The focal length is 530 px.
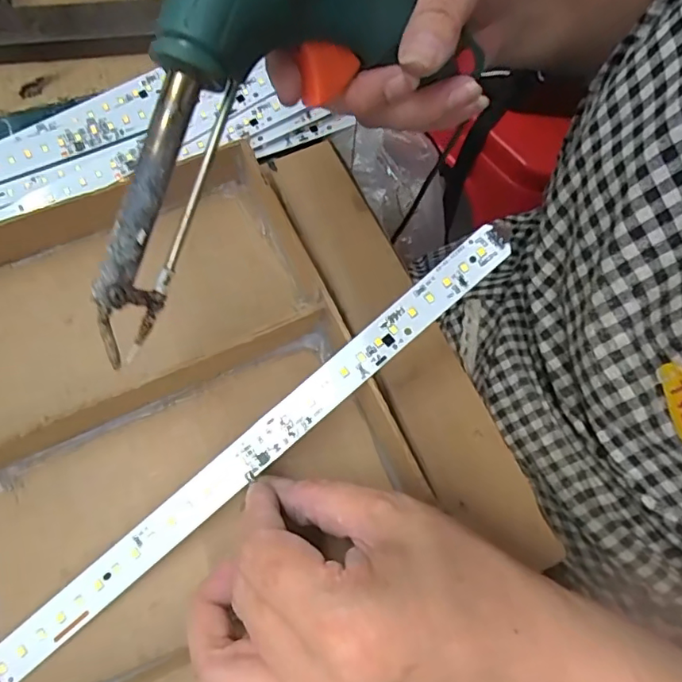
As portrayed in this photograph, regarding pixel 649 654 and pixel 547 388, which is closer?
pixel 649 654

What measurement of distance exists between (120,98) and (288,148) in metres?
0.11

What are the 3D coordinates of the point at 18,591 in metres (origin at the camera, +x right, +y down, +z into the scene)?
(-0.141, 0.109, 0.223)

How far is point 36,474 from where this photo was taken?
240 mm

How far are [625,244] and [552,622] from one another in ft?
0.47

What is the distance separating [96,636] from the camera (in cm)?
22.2

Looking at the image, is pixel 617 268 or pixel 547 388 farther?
pixel 547 388

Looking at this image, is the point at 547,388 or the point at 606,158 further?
the point at 547,388

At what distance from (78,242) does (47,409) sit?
0.09m

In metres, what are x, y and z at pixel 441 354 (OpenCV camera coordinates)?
(0.050, 0.007, 0.278)

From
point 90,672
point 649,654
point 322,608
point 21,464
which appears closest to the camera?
point 322,608

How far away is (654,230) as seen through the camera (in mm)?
218

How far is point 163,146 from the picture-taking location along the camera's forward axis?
173 millimetres

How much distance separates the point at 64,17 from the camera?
309 mm

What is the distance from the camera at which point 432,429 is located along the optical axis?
27.0 cm

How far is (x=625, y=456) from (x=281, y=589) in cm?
16.9

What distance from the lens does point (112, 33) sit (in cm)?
31.1

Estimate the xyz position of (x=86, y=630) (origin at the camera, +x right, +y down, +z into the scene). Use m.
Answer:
(-0.109, 0.124, 0.222)

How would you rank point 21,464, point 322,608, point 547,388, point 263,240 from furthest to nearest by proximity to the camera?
point 547,388 > point 263,240 > point 21,464 > point 322,608

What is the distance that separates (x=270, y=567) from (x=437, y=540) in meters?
0.06

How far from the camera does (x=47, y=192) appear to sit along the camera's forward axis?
286mm

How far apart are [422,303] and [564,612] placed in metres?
0.12

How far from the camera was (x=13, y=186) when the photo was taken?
0.29 metres
